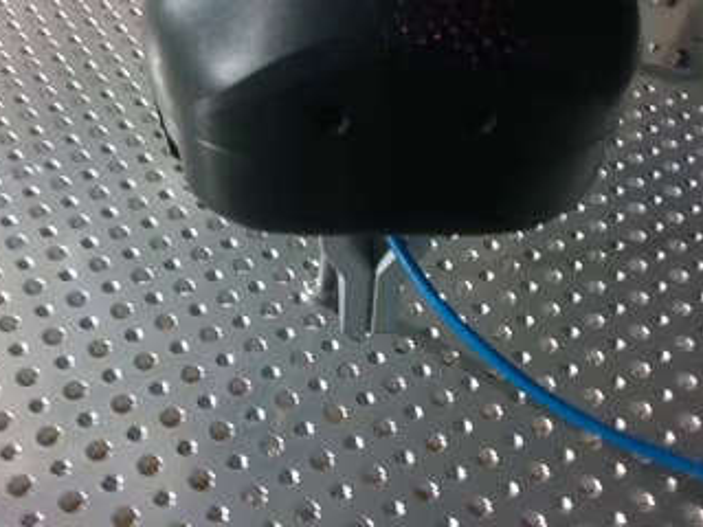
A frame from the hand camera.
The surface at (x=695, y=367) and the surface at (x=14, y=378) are 285 mm apart.
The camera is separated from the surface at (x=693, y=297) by 323 mm.
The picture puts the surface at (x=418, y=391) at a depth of 275 mm.
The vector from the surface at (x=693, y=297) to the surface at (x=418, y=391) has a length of 146 mm.
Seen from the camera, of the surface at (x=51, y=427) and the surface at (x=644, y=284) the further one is the surface at (x=644, y=284).
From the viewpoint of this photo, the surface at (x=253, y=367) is 272 mm away.
